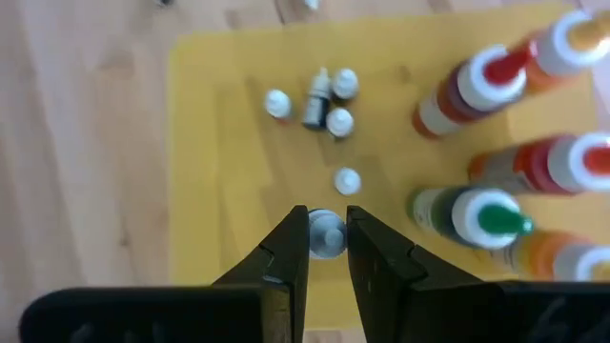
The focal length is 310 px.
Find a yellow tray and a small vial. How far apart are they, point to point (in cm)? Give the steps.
Yellow tray: at (253, 166), depth ≈ 25.5 cm
Small vial: at (318, 103), depth ≈ 23.4 cm
Difference in the image plane ≈ 7.1 cm
Depth difference = 25.5 - 23.4 = 2.1 cm
Straight-line distance = √(difference in the image plane² + depth difference²) = √(7.1² + 2.1²) = 7.4 cm
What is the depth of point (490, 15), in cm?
24.9
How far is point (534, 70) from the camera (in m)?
0.165
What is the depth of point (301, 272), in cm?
6.7
